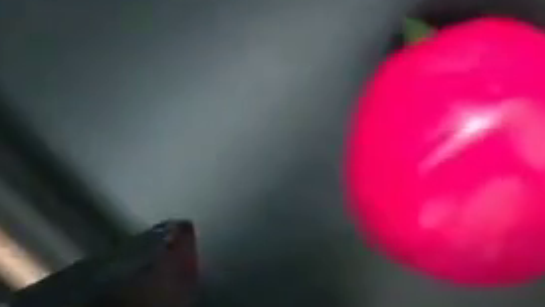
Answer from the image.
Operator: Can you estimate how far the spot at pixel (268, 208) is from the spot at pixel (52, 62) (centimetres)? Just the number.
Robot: 8.4
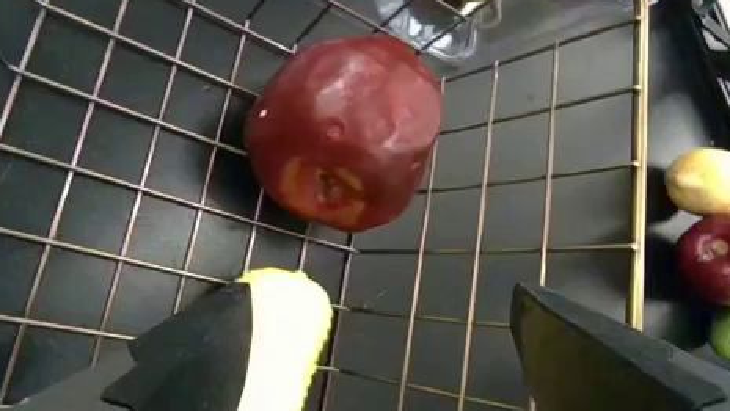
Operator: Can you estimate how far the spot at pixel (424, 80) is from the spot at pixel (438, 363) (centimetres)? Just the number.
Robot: 15.0
